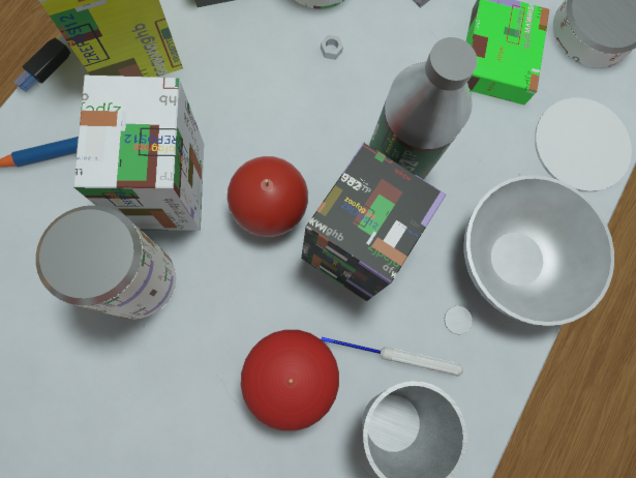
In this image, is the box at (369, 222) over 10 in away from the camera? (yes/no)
yes
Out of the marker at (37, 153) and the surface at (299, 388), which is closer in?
The surface at (299, 388) is the nearer one.
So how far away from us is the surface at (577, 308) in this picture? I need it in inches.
Approximately 17.6 in.
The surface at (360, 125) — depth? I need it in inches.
The surface at (360, 125) sits about 20.3 in away.
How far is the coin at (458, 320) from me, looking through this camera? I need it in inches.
It's about 18.8 in away.
